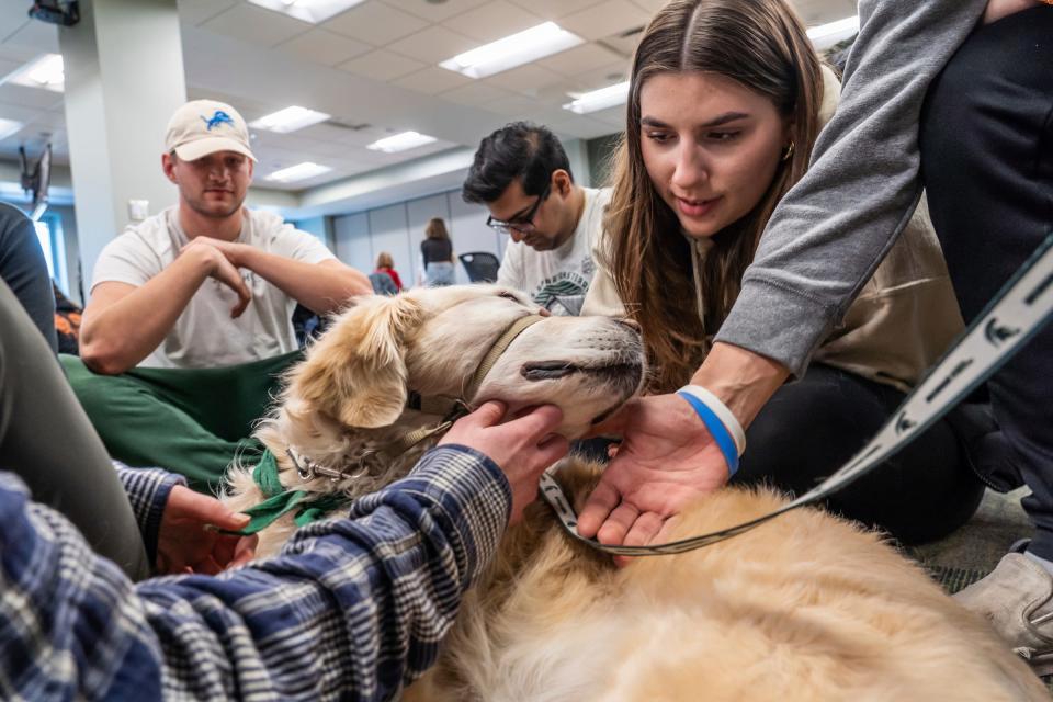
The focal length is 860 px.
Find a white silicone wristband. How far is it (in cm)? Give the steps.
Position in the image: (720, 414)
Opposite edges: (693, 385), (745, 452)
Apparent size = sqrt((745 - 693)**2 + (452 - 385)**2) = 85 px
True size ~ 6.4 cm
Depth = focal length * true size / apparent size = 860 * 6.4 / 85 = 64.8 cm
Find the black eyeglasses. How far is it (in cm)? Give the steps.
Position in the image: (521, 221)
Opposite edges: (495, 230), (551, 189)
Apparent size = sqrt((551 - 495)**2 + (230 - 189)**2) = 69 px
True size ~ 11.8 cm
Depth = focal length * true size / apparent size = 860 * 11.8 / 69 = 147.1 cm
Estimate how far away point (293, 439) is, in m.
0.675
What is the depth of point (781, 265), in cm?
68.1
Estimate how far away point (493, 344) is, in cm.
69.2
